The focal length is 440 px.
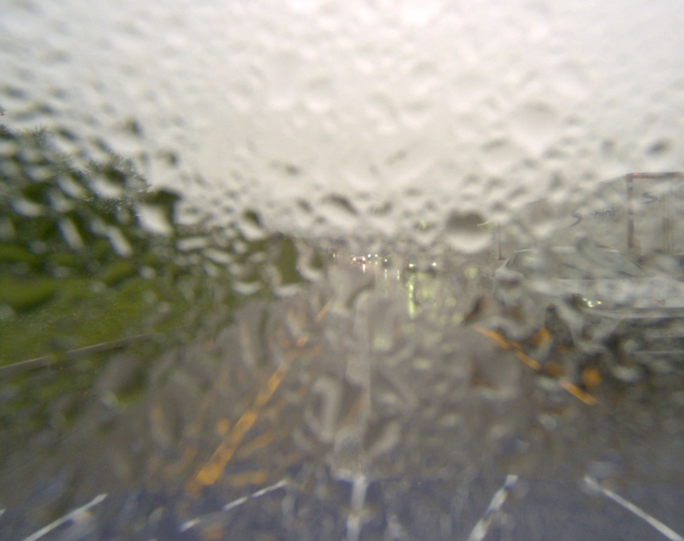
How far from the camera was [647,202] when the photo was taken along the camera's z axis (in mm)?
12861

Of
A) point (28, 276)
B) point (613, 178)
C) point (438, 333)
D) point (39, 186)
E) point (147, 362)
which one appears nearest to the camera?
point (147, 362)

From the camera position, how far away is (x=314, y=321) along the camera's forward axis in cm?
1101

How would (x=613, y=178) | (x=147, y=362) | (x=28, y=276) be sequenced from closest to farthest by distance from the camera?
(x=147, y=362), (x=613, y=178), (x=28, y=276)

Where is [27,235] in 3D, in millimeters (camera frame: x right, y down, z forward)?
(-18059, -2033, 26328)

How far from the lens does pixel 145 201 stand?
36.1m

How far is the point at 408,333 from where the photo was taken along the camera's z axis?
8.99 m

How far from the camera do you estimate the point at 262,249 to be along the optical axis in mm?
79658

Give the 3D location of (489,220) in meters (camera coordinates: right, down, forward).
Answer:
(14.73, -4.89, 42.23)

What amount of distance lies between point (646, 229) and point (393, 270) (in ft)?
123

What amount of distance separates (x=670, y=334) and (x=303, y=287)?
719 inches

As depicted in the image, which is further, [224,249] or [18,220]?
[224,249]

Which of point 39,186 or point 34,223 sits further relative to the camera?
point 39,186

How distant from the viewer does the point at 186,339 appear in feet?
28.5

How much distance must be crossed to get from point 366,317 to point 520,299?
16.5 feet

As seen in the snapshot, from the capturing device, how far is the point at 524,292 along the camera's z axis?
7.22 meters

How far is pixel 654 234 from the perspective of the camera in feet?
41.3

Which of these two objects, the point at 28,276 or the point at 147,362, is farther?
the point at 28,276

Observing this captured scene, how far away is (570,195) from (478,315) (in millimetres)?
10513

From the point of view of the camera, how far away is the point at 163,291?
2090 centimetres

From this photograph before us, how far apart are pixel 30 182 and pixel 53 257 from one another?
590 cm

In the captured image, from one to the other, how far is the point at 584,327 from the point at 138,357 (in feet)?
22.0

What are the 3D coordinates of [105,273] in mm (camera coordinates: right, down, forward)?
(-16376, 186, 31627)
